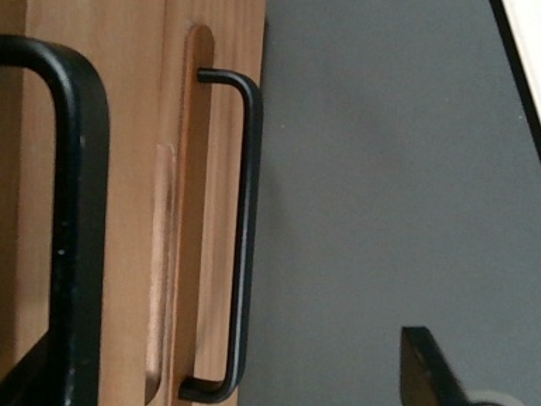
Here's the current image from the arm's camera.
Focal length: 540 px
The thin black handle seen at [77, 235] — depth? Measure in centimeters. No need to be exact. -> 12 centimeters
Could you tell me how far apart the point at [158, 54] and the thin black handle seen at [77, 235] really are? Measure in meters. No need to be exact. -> 0.13 meters
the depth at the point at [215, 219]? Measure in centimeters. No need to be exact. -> 31 centimeters
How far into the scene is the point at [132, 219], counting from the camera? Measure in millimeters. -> 225 millimeters
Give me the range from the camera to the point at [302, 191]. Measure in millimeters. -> 389 millimeters
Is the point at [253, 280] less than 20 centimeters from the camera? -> no
